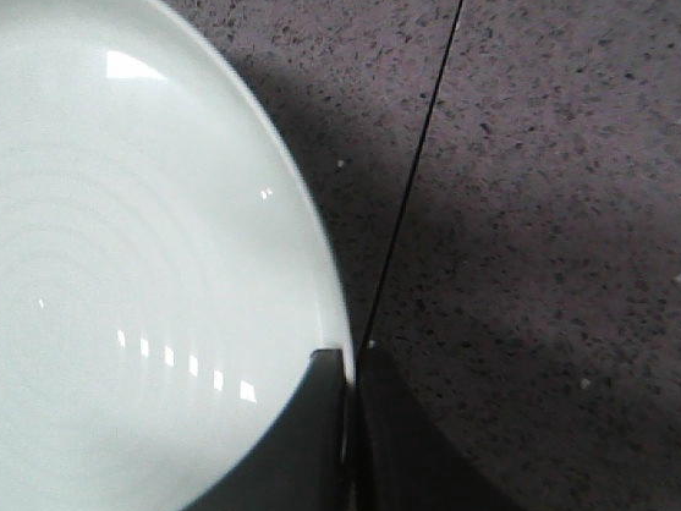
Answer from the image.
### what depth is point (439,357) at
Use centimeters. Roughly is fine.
19 centimeters or so.

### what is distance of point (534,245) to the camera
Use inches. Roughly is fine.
It's roughly 8 inches from the lens.

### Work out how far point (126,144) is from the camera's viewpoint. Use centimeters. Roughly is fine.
15 centimeters from the camera.

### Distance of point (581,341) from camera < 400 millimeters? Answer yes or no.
yes

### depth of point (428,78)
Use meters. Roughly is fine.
0.20 meters or so.

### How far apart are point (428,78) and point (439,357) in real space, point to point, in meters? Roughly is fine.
Close to 0.09 meters.

